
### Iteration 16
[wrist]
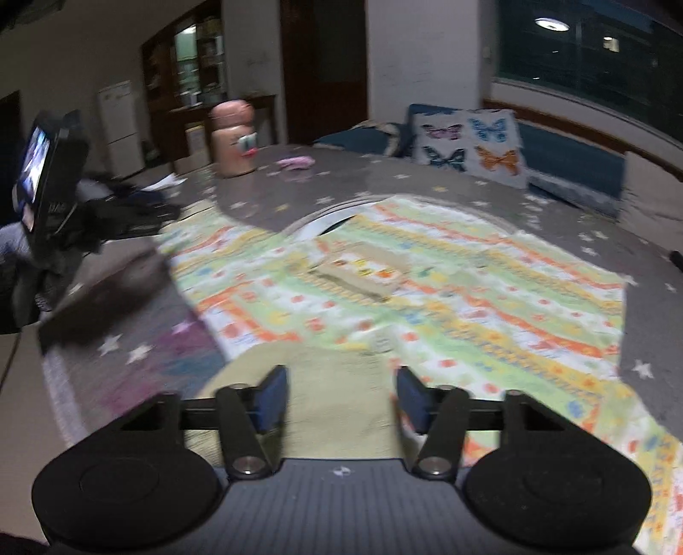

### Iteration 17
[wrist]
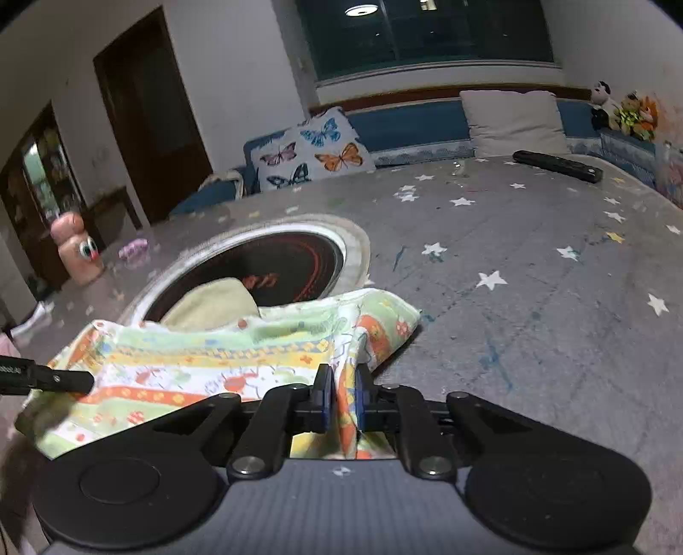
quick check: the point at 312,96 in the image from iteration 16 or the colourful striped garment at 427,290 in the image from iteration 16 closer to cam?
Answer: The colourful striped garment at 427,290 in the image from iteration 16
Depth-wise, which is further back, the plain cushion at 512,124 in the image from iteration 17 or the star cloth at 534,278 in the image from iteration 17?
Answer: The plain cushion
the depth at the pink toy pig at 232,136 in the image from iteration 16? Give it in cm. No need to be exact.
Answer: 52 cm
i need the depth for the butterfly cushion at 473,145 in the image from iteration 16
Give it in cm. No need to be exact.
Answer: 140 cm
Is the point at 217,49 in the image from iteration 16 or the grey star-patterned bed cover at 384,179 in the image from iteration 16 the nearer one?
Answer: The grey star-patterned bed cover at 384,179 in the image from iteration 16
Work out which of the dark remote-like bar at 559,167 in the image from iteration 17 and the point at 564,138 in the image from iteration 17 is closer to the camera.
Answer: The dark remote-like bar at 559,167 in the image from iteration 17
